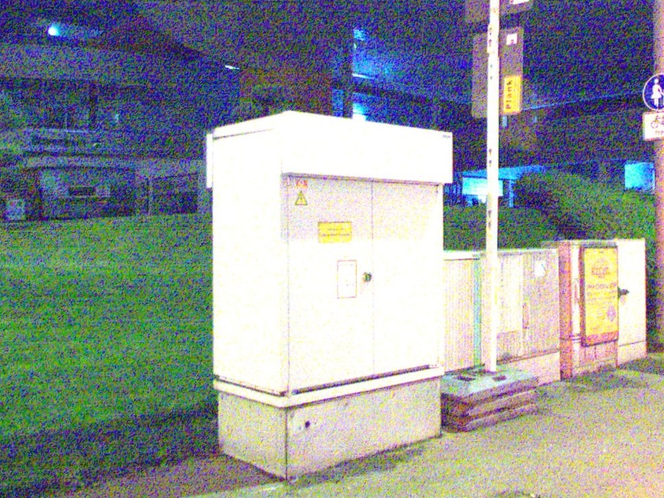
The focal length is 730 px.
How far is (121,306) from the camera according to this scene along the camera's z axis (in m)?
7.03

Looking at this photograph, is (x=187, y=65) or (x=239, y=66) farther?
(x=187, y=65)

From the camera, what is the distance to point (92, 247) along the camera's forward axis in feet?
34.6

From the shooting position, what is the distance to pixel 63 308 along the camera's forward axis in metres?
6.66

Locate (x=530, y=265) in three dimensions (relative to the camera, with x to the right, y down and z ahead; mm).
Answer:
(1642, 132, 5994)

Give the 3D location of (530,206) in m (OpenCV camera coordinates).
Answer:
(4.39, -0.90, 15.98)

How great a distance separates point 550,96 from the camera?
55.8 meters

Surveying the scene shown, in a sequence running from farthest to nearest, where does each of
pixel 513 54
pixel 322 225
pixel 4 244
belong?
pixel 4 244 > pixel 513 54 > pixel 322 225

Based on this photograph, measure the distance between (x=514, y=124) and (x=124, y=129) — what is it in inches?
1060

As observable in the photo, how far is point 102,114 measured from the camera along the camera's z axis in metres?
60.5

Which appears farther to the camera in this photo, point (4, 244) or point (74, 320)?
point (4, 244)

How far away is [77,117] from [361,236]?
6018 centimetres

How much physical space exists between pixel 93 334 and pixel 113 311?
0.73 metres

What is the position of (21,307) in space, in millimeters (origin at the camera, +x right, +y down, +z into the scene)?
(-2654, 477, 6426)

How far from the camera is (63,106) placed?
1929 inches

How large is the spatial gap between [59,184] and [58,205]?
9.32 feet

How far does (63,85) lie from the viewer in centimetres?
4899

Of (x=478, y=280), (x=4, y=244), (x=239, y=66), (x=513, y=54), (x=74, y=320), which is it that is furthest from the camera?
(x=239, y=66)

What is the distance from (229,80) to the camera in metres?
55.3

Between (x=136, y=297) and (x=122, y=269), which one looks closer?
(x=136, y=297)

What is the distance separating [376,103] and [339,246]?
6255 centimetres

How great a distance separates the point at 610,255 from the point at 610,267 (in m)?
0.10

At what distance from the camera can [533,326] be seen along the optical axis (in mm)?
6030
